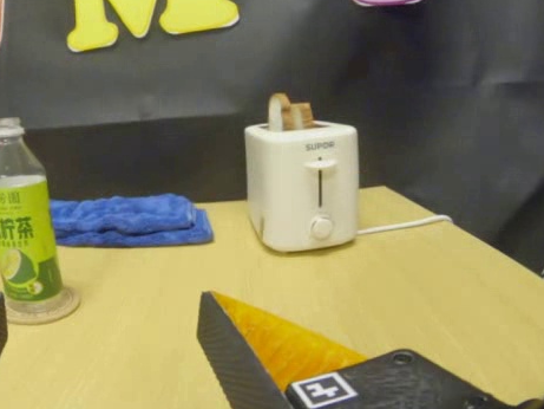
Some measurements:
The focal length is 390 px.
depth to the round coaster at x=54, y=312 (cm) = 31.3
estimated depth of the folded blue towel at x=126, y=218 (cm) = 51.1
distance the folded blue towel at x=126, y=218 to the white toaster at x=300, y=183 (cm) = 24.2
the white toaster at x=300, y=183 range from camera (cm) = 47.0
